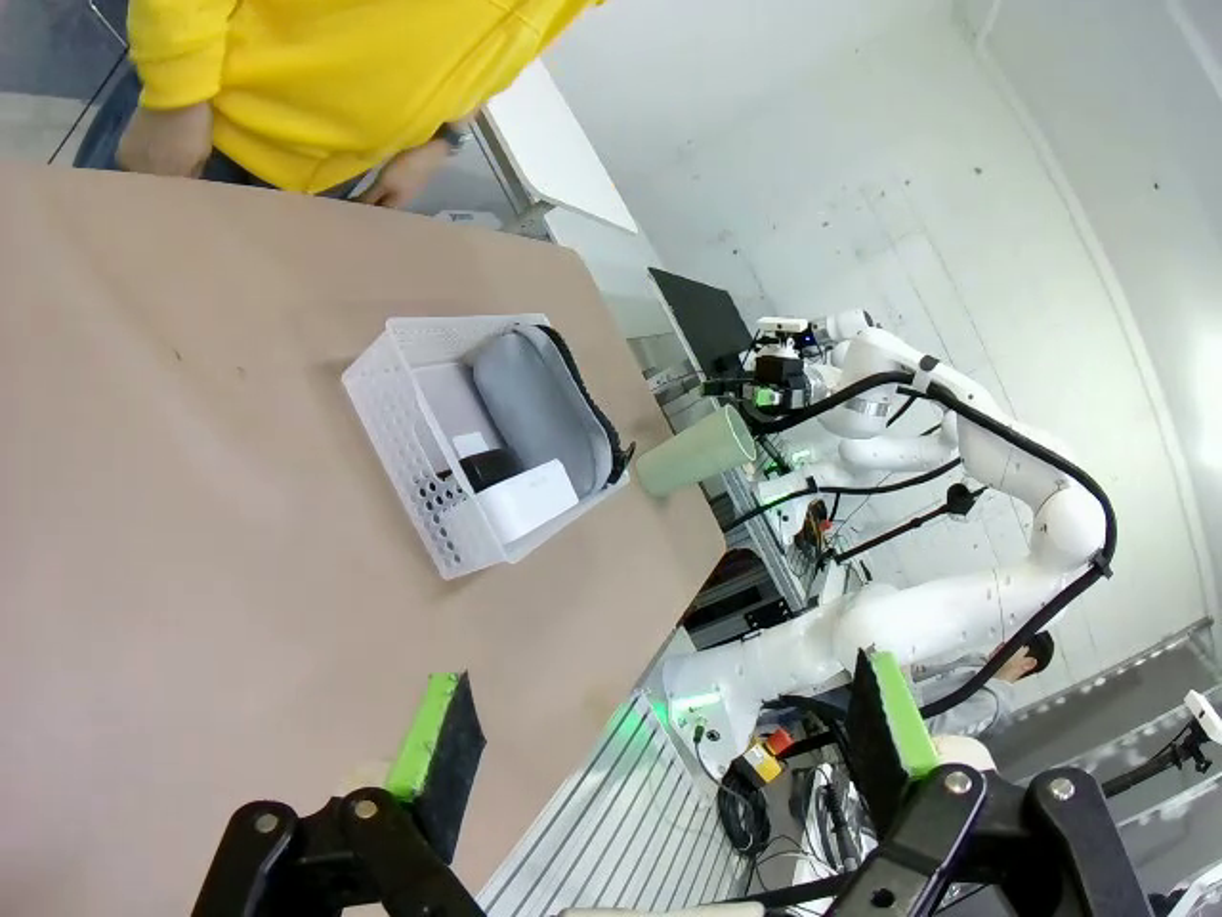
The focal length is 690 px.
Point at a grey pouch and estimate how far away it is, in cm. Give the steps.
Pixel: (541, 405)
Edges: (498, 337), (599, 488)
Apparent size = √((599 − 498)² + (488 − 337)²) = 182 px
True size ≈ 18.4 cm
Distance = focal length × true size / apparent size = 690 × 18.4 / 182 = 69.8 cm
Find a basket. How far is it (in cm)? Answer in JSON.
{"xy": [409, 383], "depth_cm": 51.2}
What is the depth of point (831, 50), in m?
2.429
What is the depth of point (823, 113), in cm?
258.9
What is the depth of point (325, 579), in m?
0.449
